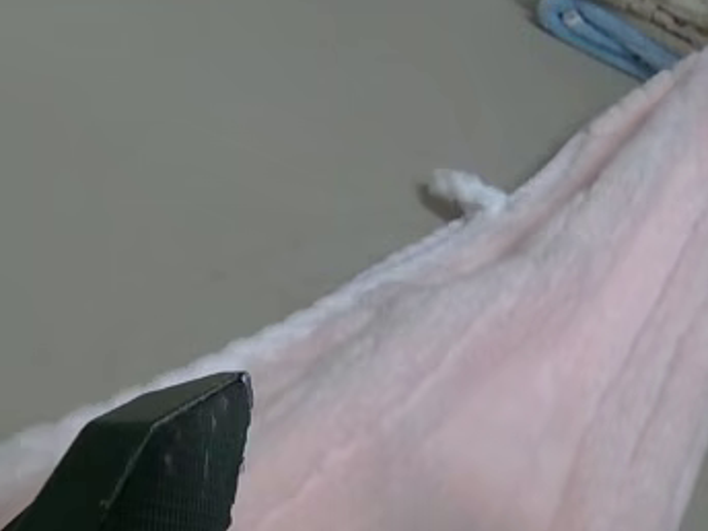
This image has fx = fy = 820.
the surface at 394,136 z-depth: 32.5cm
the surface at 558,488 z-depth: 19.2cm
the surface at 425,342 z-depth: 21.4cm
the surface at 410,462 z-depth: 18.6cm
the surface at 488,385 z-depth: 21.0cm
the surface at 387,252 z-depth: 25.8cm
